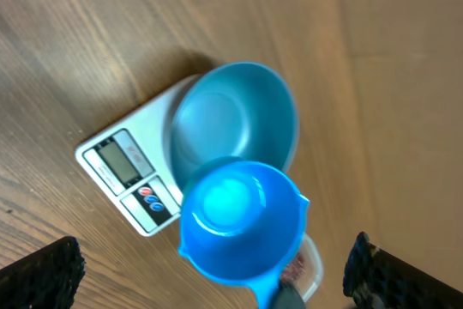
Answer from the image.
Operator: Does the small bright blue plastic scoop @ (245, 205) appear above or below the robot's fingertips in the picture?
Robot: above
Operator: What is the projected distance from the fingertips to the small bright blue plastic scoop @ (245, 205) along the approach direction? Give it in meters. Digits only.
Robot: 0.101
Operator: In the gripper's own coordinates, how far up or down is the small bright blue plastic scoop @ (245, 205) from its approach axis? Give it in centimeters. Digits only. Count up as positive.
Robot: -5.4
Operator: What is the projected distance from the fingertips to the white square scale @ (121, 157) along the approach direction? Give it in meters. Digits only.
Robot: 0.214
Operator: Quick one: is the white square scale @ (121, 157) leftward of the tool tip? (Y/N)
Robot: Y
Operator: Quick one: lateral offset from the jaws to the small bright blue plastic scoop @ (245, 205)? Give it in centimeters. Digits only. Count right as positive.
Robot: 2.1
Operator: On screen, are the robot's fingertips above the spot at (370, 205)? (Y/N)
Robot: N
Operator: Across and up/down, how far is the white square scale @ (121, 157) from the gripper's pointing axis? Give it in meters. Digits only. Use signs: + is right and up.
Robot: (-0.111, -0.070)
